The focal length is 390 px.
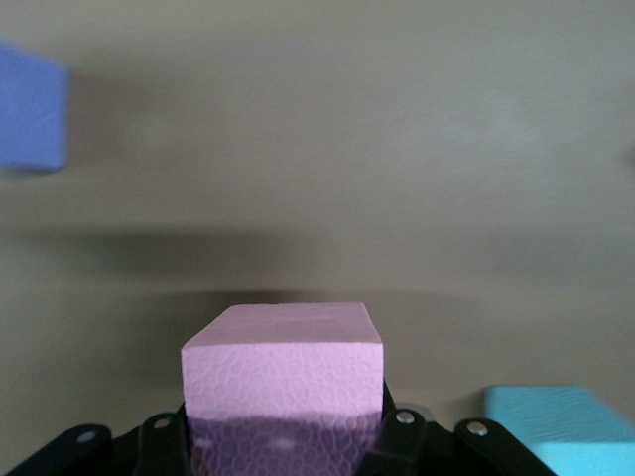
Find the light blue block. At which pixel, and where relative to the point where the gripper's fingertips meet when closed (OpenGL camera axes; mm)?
(561, 429), offset (142, -44, -42)

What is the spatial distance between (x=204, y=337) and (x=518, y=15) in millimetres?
241

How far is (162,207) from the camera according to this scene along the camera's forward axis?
0.793 ft

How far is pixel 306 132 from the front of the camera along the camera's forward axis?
23.2cm

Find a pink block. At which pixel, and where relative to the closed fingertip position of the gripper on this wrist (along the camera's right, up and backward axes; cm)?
(283, 347), offset (0.1, 3.0, 5.8)

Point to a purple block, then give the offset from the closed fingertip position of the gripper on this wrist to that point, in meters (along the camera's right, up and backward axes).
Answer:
[30, 104], offset (-0.146, 0.133, -0.042)

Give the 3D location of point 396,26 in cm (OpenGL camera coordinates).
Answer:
(4.4, 12.4, -22.2)

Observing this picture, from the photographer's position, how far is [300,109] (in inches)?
9.06

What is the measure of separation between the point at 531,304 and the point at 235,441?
210mm

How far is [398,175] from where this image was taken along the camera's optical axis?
23.4 cm

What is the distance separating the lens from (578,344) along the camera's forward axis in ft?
0.81

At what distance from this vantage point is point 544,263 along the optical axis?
0.24m

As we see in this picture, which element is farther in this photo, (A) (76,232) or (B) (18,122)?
(A) (76,232)

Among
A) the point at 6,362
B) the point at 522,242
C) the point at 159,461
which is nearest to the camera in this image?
the point at 159,461

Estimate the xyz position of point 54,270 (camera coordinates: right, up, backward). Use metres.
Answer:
(-0.175, -0.020, -0.250)

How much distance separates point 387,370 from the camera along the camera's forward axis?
25.3 centimetres

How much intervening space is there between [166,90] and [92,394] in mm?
209

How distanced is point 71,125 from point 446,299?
259mm

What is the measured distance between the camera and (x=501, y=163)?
23.1 centimetres

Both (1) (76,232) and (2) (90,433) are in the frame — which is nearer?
(2) (90,433)
